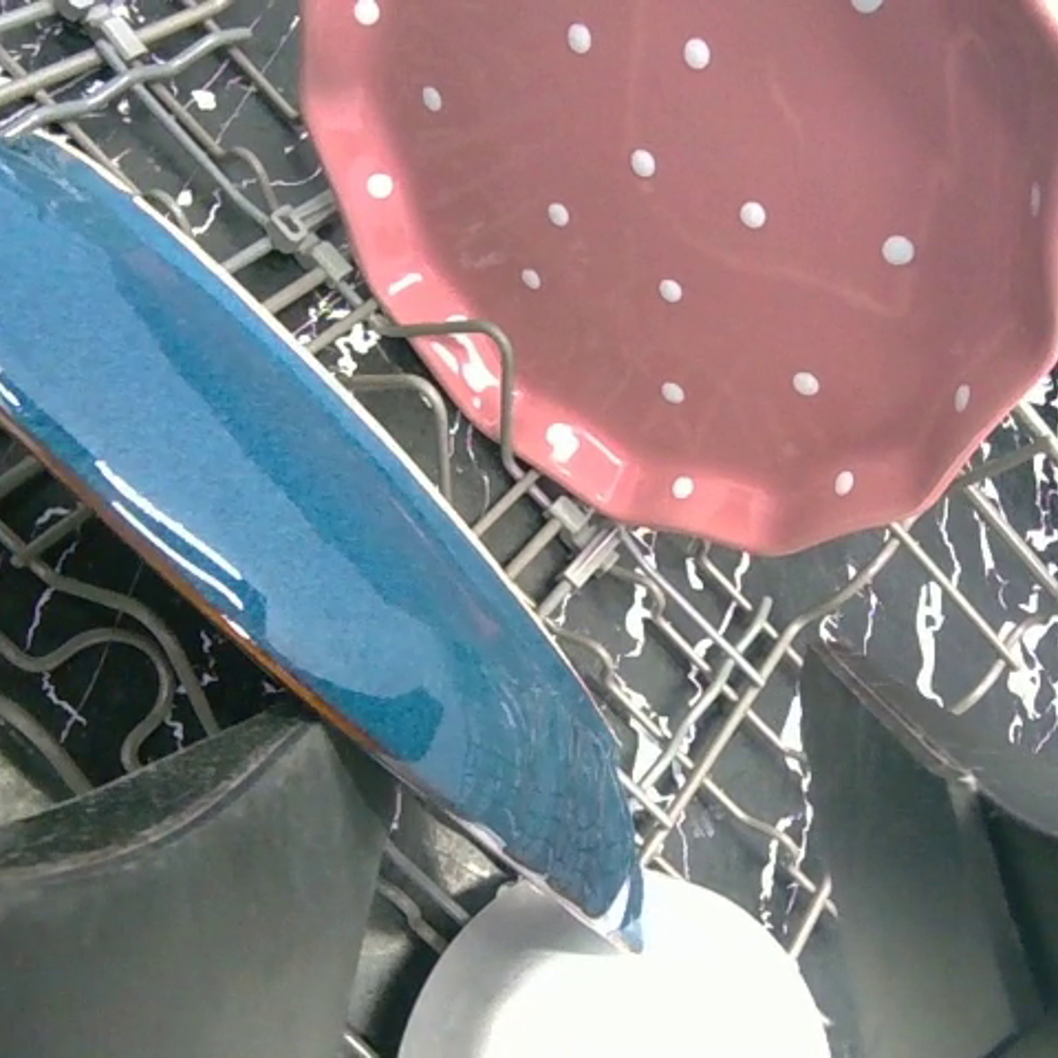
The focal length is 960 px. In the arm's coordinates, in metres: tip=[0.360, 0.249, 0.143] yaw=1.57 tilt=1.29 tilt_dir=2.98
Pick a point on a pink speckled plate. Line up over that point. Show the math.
Pink speckled plate: pixel (728, 188)
Where the gripper would land: (355, 758)
Error right in the picture ~ 0.042 m
Error up in the picture ~ 0.112 m
Picture right, in the arm's axes = (cos(yaw), sin(yaw)) = (cos(1.57), sin(1.57)) = (0.001, 1.000)
Picture up, in the arm's axes = (-sin(yaw), cos(yaw)) = (-1.000, 0.001)
Move = error right * picture right + error up * picture up = 0.042 * (0.001, 1.000) + 0.112 * (-1.000, 0.001) = (-0.112, 0.042) m
Goal = tip + move = (0.360, 0.249) + (-0.112, 0.042) = (0.248, 0.291) m
Length of the move = sqrt((-0.112)**2 + 0.042**2) = 0.120 m
Lined up already (within 0.02 m)? 0.120 >= 0.02, so no
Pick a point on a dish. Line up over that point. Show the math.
Dish: pixel (534, 992)
Where the gripper would land: (355, 758)
Error right in the picture ~ 0.030 m
Error up in the picture ~ -0.055 m
Picture right, in the arm's axes = (cos(yaw), sin(yaw)) = (cos(1.57), sin(1.57)) = (0.001, 1.000)
Picture up, in the arm's axes = (-sin(yaw), cos(yaw)) = (-1.000, 0.001)
Move = error right * picture right + error up * picture up = 0.030 * (0.001, 1.000) + (-0.055) * (-1.000, 0.001) = (0.055, 0.030) m
Goal = tip + move = (0.360, 0.249) + (0.055, 0.030) = (0.415, 0.279) m
Length of the move = sqrt(0.055**2 + 0.030**2) = 0.063 m
Lined up already (within 0.02 m)? 0.063 >= 0.02, so no
